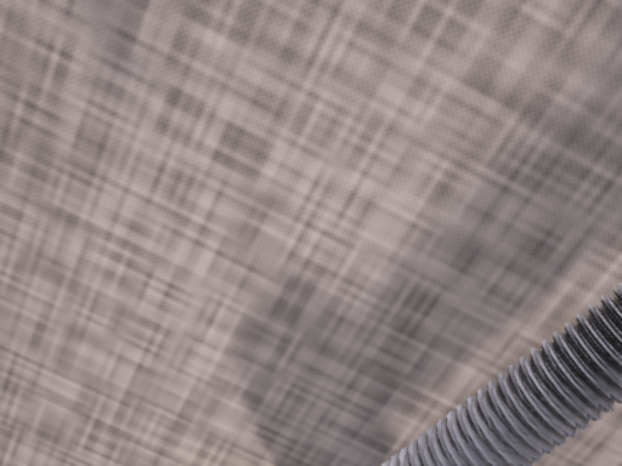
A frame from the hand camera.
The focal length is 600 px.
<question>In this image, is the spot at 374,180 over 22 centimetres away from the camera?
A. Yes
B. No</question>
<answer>B</answer>
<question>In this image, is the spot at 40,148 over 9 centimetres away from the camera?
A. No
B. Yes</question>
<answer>B</answer>
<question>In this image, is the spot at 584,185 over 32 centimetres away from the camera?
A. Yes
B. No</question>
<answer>B</answer>
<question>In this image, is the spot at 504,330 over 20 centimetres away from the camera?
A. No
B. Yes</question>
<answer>A</answer>
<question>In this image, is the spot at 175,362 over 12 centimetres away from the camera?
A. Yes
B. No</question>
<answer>A</answer>
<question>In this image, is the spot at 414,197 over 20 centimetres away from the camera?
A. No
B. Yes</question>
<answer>A</answer>
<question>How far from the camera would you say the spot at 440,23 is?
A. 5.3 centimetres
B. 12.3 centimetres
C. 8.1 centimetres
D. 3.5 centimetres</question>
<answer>B</answer>
